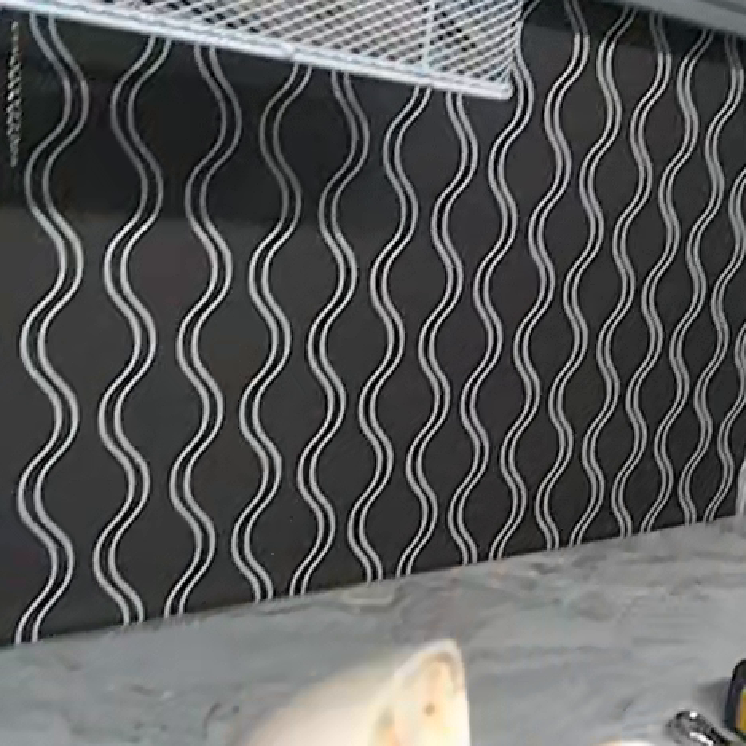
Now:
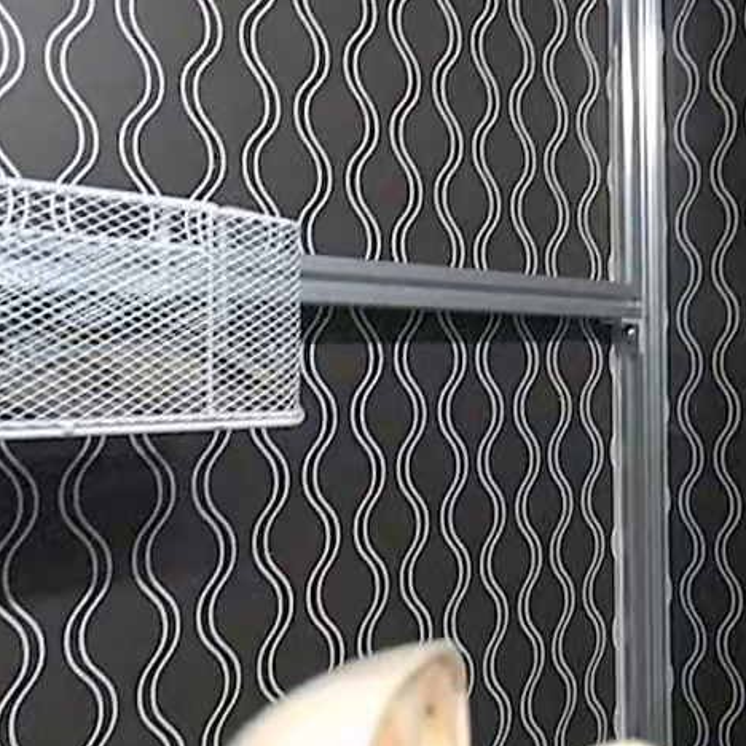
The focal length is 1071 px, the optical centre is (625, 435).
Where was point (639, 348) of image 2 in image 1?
out of view
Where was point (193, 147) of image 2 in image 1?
out of view
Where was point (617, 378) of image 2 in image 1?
out of view
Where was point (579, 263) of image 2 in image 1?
out of view
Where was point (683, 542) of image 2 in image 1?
out of view
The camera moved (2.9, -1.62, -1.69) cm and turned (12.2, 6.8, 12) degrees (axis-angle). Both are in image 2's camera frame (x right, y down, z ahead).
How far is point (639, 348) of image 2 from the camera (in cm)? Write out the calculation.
Same point in image 1: out of view, so can't triangulate
Depth ≈ 103.1 cm
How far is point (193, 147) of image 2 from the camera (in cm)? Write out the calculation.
Same point in image 1: out of view, so can't triangulate
Depth ≈ 70.1 cm
